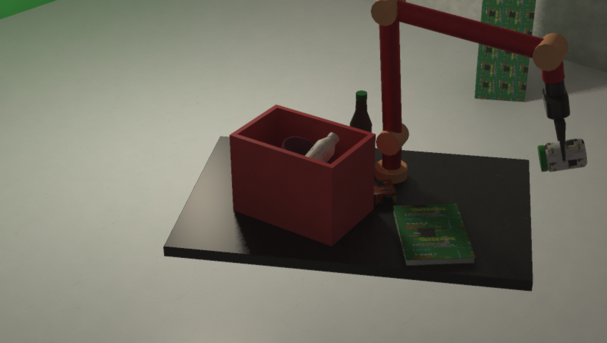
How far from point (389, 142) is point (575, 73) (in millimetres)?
2404

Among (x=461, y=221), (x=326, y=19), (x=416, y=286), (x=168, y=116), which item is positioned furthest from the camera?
(x=326, y=19)

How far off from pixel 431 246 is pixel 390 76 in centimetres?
45.3

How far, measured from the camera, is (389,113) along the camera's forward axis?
2.65 metres

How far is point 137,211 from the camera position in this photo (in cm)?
379.7

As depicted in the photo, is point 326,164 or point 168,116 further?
point 168,116

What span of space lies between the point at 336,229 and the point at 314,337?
30.52 inches

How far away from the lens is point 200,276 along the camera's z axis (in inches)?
135.56

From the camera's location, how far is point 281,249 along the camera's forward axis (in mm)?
2481

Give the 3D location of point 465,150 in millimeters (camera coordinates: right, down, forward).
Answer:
(662, -86, 4181)

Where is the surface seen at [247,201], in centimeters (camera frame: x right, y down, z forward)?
(-14.2, 7.5, 258.9)

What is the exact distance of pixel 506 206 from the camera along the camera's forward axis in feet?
8.65

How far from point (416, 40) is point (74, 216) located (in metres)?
2.15

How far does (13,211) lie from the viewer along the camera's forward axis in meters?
3.81

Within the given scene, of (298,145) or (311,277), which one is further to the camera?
(311,277)

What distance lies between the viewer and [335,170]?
2.39 m

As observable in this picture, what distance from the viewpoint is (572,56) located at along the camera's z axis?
4905 millimetres

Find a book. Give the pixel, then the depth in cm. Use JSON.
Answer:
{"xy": [433, 235], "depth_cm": 249.6}
